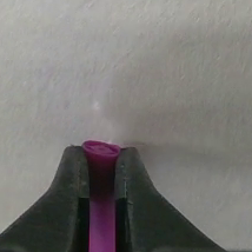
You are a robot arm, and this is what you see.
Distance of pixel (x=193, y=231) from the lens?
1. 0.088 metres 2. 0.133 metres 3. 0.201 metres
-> 1. 0.088 metres
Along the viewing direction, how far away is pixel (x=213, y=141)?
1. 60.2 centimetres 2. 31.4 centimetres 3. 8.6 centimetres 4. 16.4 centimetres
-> 4. 16.4 centimetres
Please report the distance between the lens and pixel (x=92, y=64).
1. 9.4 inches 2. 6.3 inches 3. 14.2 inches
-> 2. 6.3 inches
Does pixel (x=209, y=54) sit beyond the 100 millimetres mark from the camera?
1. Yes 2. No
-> 1. Yes
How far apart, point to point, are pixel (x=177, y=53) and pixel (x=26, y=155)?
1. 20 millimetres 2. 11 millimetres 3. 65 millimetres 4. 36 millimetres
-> 3. 65 millimetres
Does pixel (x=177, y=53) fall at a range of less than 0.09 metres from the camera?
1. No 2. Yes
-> 1. No
